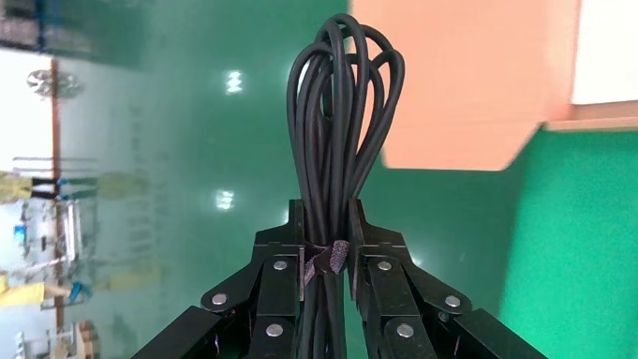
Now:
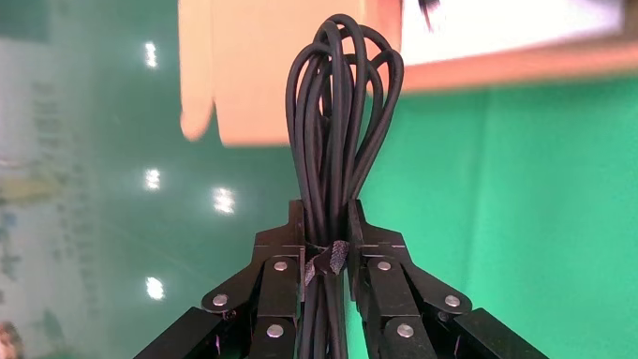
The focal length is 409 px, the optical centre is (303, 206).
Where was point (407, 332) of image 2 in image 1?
on the gripper
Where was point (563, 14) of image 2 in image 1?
out of view
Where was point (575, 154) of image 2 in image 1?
out of view
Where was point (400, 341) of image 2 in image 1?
on the gripper
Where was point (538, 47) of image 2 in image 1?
out of view
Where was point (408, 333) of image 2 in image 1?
on the gripper
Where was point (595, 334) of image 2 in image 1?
out of view
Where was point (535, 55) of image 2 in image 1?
out of view
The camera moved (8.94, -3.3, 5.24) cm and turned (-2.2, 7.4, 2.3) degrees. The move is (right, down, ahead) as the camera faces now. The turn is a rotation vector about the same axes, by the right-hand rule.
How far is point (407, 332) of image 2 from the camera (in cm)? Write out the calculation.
In image 1: it moves with the camera, so can't triangulate
Depth ≈ 9.3 cm
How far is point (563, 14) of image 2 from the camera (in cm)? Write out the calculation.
In image 1: out of view, so can't triangulate
Depth ≈ 24.8 cm
